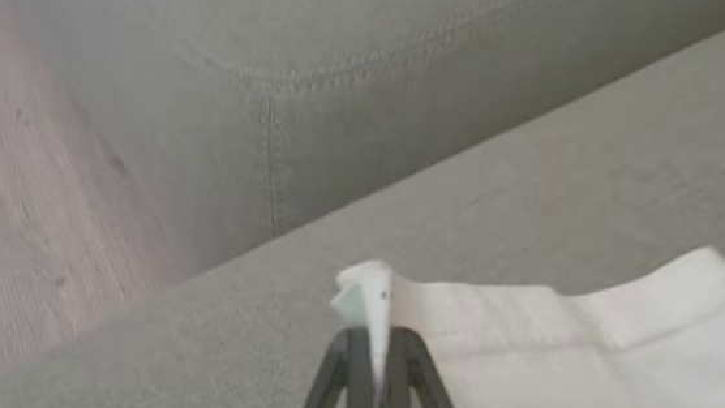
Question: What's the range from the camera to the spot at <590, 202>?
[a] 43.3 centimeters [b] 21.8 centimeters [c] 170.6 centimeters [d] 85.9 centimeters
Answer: b

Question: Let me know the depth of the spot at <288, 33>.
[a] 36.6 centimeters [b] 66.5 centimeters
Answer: a

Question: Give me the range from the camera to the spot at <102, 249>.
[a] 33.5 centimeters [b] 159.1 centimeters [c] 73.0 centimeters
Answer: c

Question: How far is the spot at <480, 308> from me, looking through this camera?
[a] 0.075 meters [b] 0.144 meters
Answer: b

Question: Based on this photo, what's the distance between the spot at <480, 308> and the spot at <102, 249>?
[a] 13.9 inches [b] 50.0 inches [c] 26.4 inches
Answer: c

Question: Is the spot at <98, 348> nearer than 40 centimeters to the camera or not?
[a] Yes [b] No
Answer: a

